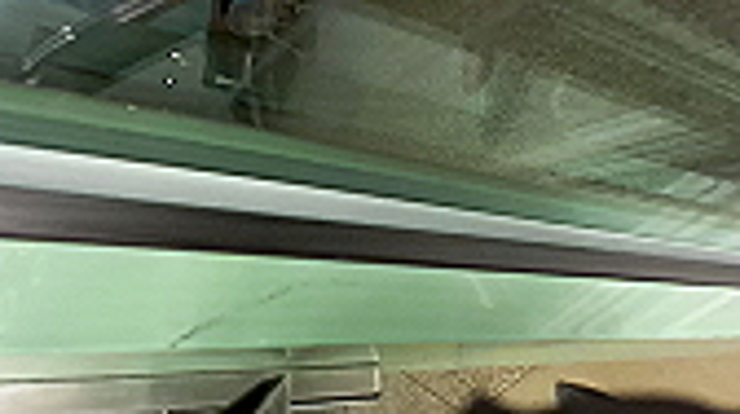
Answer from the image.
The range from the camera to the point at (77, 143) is 13.7 cm.
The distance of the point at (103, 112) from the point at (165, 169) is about 2.8 cm.
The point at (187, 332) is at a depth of 14.9 cm.
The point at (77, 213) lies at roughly 13.5 cm from the camera.
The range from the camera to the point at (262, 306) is 15.9 cm.
